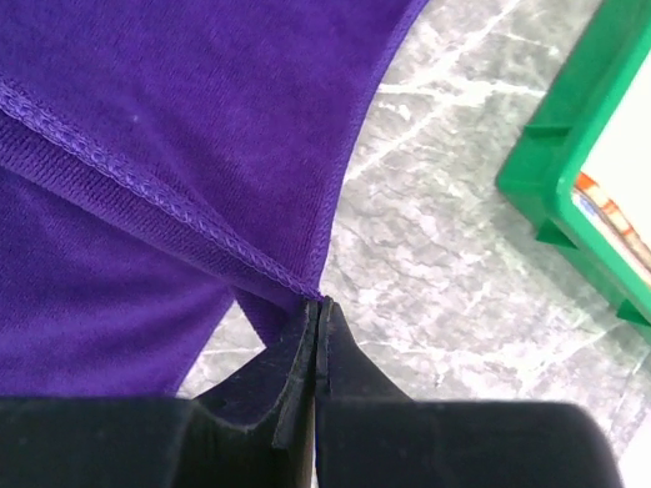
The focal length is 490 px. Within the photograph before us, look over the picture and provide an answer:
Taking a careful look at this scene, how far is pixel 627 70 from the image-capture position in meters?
0.26

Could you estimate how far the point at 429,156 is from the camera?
28.6 cm

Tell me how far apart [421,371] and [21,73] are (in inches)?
10.40

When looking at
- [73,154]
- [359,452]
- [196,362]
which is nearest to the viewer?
[359,452]

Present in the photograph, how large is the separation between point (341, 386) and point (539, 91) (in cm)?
29.4

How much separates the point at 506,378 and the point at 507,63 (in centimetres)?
21.9

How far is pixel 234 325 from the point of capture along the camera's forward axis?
254mm

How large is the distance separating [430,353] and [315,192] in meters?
0.14

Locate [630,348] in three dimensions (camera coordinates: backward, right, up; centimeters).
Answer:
(-42.0, 26.8, -9.2)

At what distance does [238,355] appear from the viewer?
258 mm

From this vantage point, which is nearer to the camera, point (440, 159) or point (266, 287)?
point (266, 287)

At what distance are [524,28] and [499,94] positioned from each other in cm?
4.3

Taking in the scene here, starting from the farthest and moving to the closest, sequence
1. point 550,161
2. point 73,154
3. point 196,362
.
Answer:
point 550,161 → point 196,362 → point 73,154

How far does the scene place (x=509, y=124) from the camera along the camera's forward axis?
12.10 inches

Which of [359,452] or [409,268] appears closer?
[359,452]

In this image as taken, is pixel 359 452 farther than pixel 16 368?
No

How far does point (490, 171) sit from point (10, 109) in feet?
0.86

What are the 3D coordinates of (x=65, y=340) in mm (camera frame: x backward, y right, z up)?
(-215, -113, -42)

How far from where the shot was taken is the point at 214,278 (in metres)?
0.24

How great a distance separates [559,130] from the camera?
0.28m

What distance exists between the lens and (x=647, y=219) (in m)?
0.33

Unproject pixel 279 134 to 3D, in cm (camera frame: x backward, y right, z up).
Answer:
(-23.4, -2.2, 5.2)

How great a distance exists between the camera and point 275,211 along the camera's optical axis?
0.777 feet
